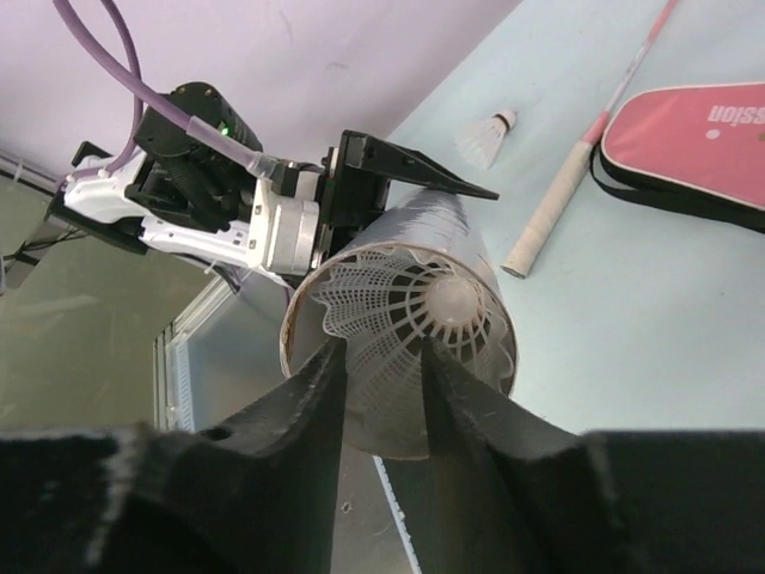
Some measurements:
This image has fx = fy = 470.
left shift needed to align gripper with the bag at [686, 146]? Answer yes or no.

no

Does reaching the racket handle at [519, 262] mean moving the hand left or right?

right

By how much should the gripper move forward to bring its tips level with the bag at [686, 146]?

about 0.304 meters

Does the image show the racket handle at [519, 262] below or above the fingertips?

above

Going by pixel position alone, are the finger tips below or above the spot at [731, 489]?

above

